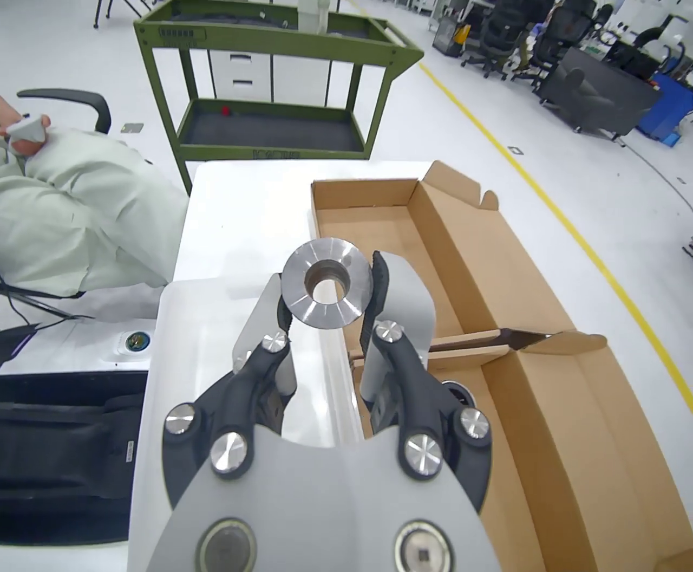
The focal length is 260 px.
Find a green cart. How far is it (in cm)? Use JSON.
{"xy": [215, 130], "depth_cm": 95.4}
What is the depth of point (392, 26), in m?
0.800
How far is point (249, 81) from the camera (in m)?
1.567
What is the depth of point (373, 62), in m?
0.679
